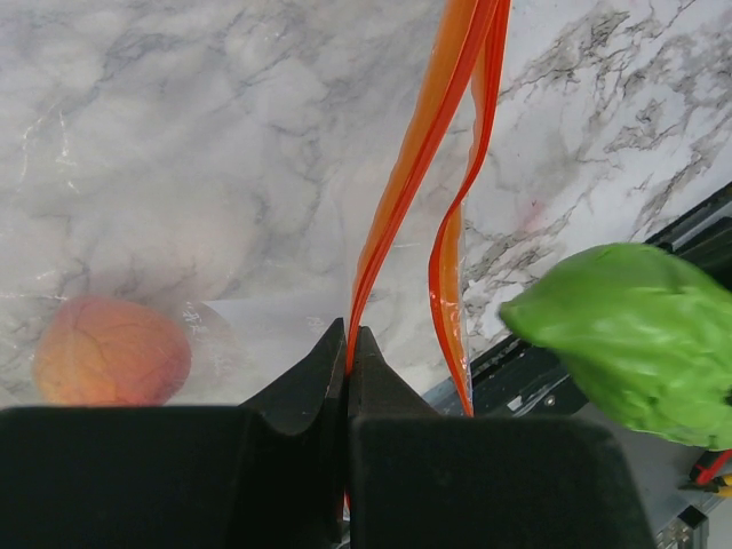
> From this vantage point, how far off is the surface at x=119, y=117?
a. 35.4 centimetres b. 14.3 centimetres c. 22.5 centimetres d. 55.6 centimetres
c. 22.5 centimetres
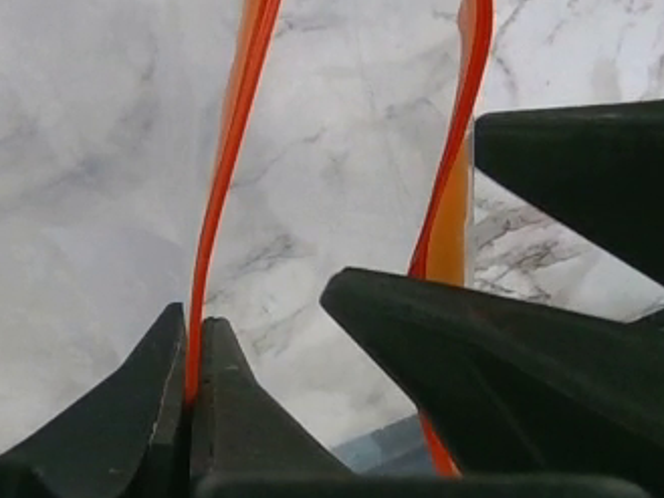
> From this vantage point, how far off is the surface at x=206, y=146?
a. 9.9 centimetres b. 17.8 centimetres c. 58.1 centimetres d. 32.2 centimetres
d. 32.2 centimetres
